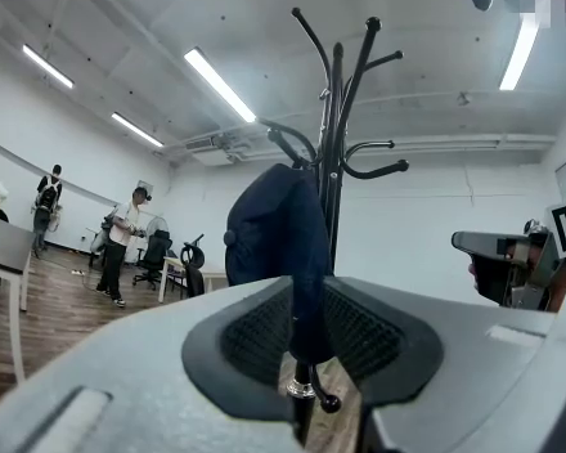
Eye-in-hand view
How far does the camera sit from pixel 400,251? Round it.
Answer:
approx. 2.5 m
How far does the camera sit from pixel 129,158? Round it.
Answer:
approx. 4.3 m
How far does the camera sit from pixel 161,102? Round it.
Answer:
approx. 3.1 m
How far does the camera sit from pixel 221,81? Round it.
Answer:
approx. 1.8 m
